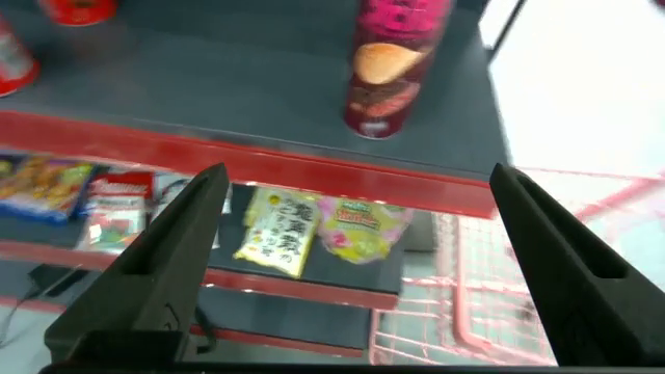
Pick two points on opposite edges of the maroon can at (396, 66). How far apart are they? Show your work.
Physical span ≈ 5.7 cm
Edge pixels: (352, 60), (425, 71)
Span in the image = √((425 − 352)² + (71 − 60)²) = 74 px
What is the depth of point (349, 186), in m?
0.33
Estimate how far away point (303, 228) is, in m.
0.71
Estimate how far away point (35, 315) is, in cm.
103.8
